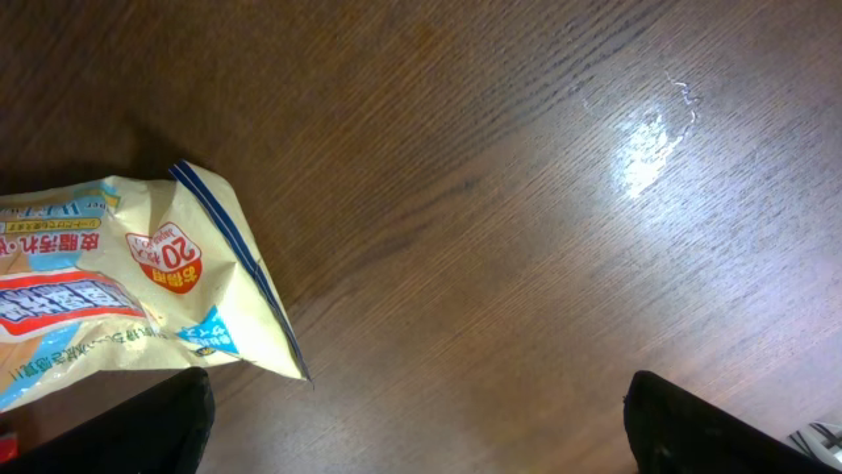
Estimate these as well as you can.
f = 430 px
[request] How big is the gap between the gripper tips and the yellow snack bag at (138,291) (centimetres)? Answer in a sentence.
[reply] The yellow snack bag lies roughly 15.8 cm from the fingertips.
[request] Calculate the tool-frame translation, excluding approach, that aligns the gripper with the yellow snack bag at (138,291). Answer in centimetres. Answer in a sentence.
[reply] The in-plane displacement from the gripper axis to the yellow snack bag at (138,291) amounts to 12.6 cm left and 3.1 cm down.
